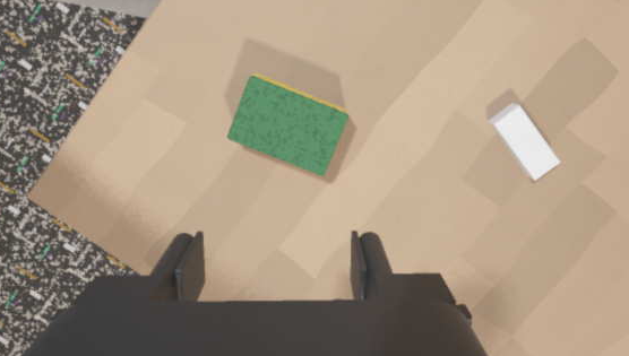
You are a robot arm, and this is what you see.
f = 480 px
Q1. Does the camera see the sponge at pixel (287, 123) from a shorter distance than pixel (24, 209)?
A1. Yes

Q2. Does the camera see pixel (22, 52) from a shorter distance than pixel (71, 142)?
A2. No

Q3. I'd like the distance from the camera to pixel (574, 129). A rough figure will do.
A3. 44 cm

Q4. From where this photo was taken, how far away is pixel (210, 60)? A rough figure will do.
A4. 43 cm

